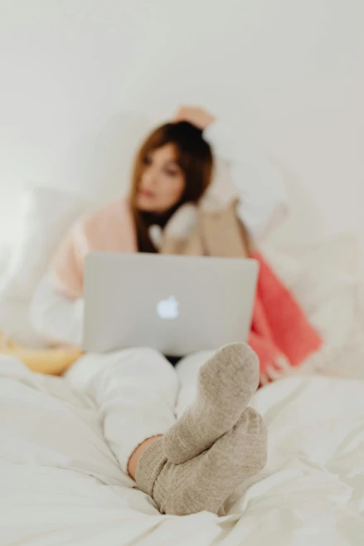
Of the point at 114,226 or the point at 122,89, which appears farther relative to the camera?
the point at 122,89

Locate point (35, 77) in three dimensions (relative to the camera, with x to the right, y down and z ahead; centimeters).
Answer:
(-58, -77, 216)

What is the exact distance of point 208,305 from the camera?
1.31 meters

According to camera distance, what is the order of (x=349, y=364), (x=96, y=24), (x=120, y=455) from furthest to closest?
(x=96, y=24) → (x=349, y=364) → (x=120, y=455)

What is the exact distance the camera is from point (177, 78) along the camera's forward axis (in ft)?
7.51

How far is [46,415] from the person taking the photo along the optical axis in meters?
0.89

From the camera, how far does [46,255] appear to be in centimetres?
190

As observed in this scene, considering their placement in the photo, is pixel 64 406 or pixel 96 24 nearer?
pixel 64 406

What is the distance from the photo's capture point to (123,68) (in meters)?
2.23

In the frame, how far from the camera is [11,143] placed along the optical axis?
217 cm

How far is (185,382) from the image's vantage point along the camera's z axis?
3.87 feet

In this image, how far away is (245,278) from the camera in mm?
1318

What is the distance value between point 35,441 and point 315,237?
184 cm

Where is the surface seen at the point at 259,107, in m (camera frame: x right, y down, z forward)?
(0.33, -0.71, 2.34)

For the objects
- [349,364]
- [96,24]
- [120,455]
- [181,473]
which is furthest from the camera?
[96,24]

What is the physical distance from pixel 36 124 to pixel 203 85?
714mm

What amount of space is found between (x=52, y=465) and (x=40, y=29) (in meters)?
1.88

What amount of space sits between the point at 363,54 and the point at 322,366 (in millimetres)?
1376

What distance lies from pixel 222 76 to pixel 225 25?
20 centimetres

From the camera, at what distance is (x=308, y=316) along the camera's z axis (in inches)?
74.3

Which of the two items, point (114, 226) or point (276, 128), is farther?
point (276, 128)

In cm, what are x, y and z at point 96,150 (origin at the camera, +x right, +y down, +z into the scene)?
(-36, -51, 226)

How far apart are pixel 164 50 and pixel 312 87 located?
2.10ft
